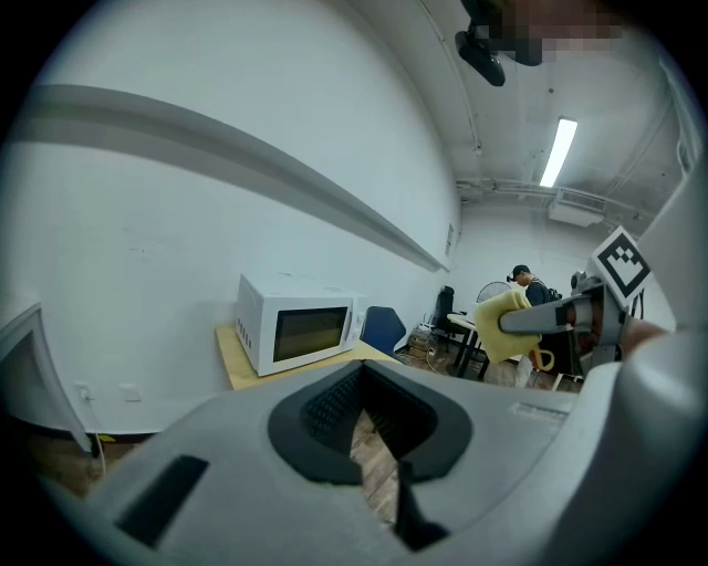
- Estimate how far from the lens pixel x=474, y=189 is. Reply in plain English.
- The estimated depth of pixel x=474, y=189 from the camera is 8.5 feet.
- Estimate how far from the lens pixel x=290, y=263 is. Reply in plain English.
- The estimated depth of pixel x=290, y=263 from the camera is 2.8 feet.
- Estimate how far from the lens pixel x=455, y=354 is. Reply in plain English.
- The estimated depth of pixel x=455, y=354 from the camera is 8.4 feet.
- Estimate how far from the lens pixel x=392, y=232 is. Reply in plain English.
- The estimated depth of pixel x=392, y=232 from the camera is 4.9 feet.
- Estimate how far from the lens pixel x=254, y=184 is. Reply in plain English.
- The estimated depth of pixel x=254, y=184 from the camera is 2.1 feet.
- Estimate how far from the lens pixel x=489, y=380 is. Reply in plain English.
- The estimated depth of pixel x=489, y=380 from the camera is 5.9 feet.
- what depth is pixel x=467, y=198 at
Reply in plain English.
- The picture puts pixel x=467, y=198 at a depth of 9.9 feet.
